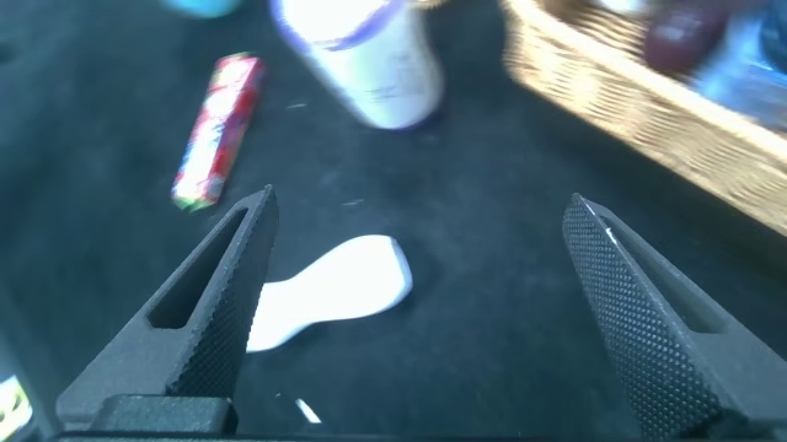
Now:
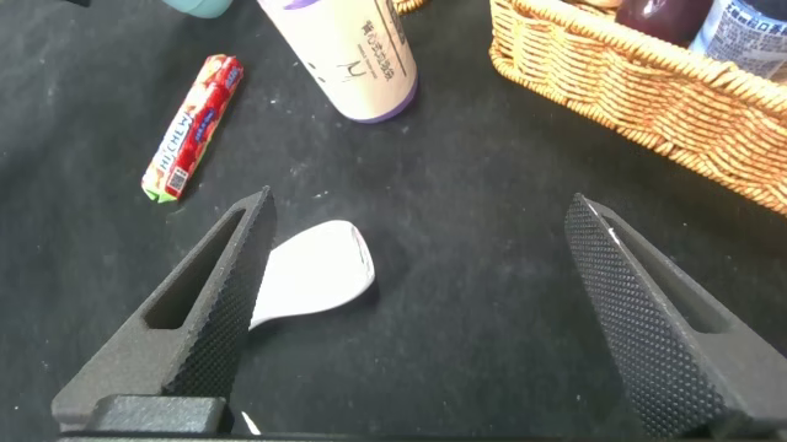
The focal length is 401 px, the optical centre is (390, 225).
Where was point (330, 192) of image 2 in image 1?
[362, 200]
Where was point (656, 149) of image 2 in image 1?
[675, 169]
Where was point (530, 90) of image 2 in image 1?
[556, 102]
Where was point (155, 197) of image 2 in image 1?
[193, 202]
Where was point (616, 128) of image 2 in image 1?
[639, 147]
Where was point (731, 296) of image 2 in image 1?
[732, 308]
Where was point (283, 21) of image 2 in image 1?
[324, 56]
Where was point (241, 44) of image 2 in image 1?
[260, 41]
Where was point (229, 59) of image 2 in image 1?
[254, 60]
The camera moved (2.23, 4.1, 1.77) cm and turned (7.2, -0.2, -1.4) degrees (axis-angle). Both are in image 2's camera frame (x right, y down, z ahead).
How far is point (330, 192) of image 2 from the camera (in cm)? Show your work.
Same point in image 1: (362, 200)
Lens distortion: small
Corrected for the turn = (362, 200) rotated by (-7.2, 0.2, 1.4) degrees = (363, 250)
Shift in y = 250 − 192 = 58 px
Pixels from centre = 250 − 225 = 25 px
Depth = (focal length × move down − pixels from centre × move ahead) ÷ shift = (401 × 4.1 − 25 × 1.77) ÷ 58 = (1644.1 − 44.25) ÷ 58 = 1599.85 ÷ 58 = 27.6 cm
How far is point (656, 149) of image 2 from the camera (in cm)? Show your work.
Same point in image 1: (675, 169)
Lens distortion: small
Corrected for the turn = (675, 169) rotated by (-7.2, 0.2, 1.4) degrees = (675, 227)
Shift in y = 227 − 149 = 78 px
Pixels from centre = 227 − 225 = 2 px
Depth = (focal length × move down − pixels from centre × move ahead) ÷ shift = (401 × 4.1 − 2 × 1.77) ÷ 78 = (1644.1 − 3.54) ÷ 78 = 1640.56 ÷ 78 = 21.0 cm
